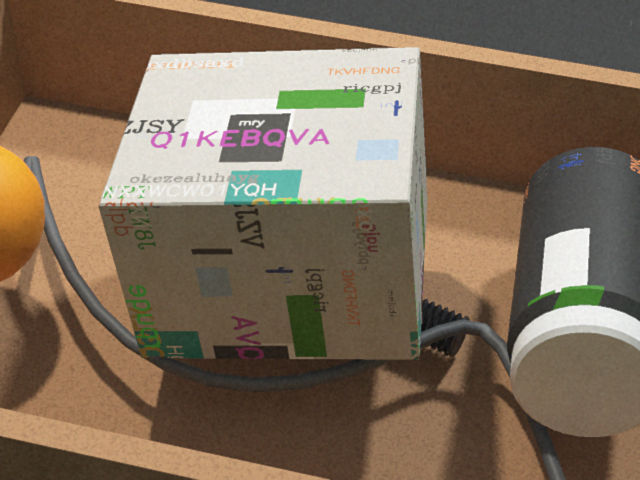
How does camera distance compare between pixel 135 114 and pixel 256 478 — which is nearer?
pixel 256 478

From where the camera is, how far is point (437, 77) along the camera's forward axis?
585 mm

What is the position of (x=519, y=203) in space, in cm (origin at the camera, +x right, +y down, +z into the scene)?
(9.9, -1.8, 61.2)

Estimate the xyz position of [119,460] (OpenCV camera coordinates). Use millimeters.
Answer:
(-68, 75, 416)

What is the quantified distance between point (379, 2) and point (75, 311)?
0.286 meters

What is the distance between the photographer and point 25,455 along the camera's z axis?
0.427 metres

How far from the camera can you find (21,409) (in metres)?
0.517

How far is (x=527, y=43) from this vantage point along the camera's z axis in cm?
70.7

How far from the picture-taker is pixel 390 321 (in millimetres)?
473

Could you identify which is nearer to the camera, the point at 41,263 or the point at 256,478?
the point at 256,478

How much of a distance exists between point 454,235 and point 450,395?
96 mm

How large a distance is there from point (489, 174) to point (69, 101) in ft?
0.736

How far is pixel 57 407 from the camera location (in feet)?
1.699

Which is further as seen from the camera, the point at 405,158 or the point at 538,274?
the point at 538,274

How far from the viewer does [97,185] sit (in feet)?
2.004

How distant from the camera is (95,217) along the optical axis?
0.595 meters

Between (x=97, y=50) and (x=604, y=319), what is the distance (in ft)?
0.995

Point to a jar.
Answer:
(579,295)
